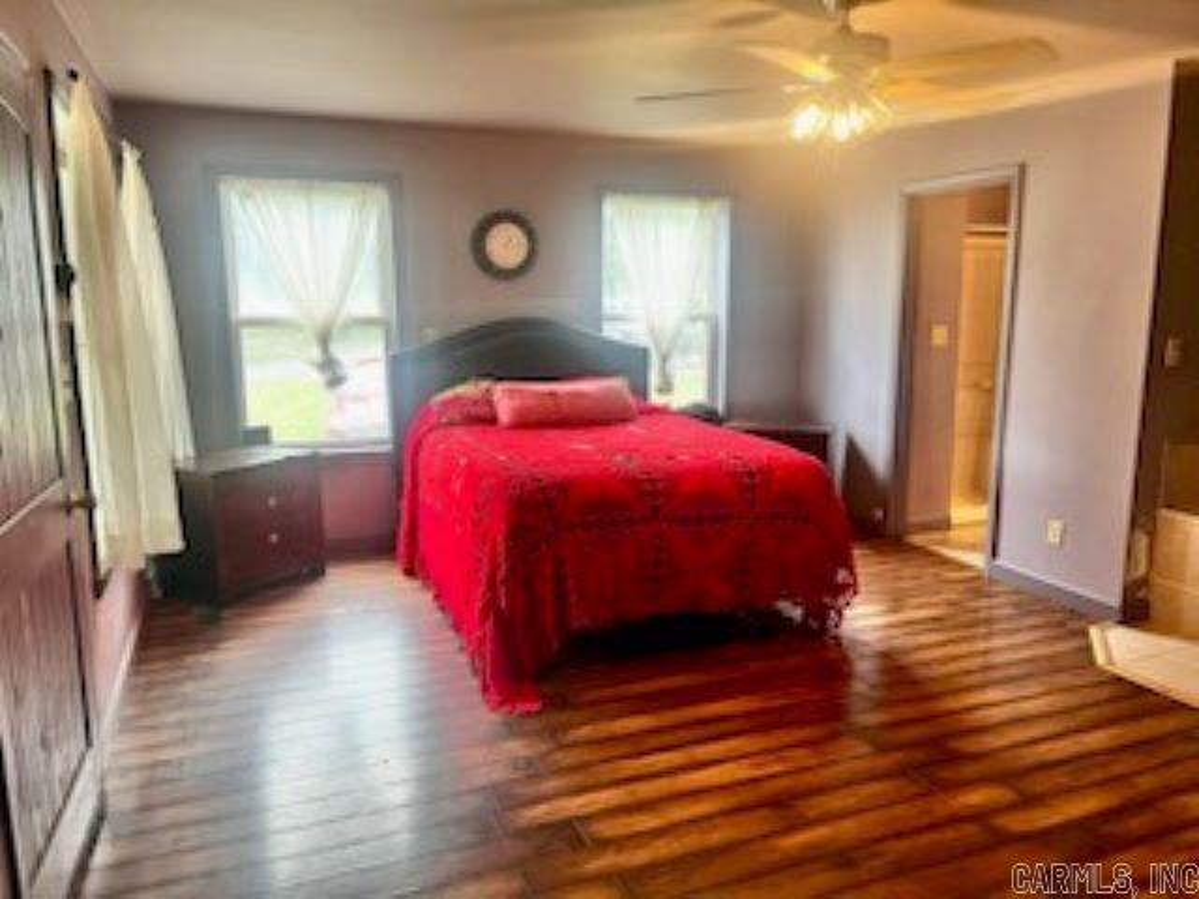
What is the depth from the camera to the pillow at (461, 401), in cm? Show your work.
Edge pixels: (428, 402), (491, 402)
True size across the line of sight ~ 34.2 cm
Apparent size = 491 - 428 = 63 px
Focal length ~ 870 px
Depth = focal length * true size / apparent size = 870 * 34.2 / 63 = 472.3 cm
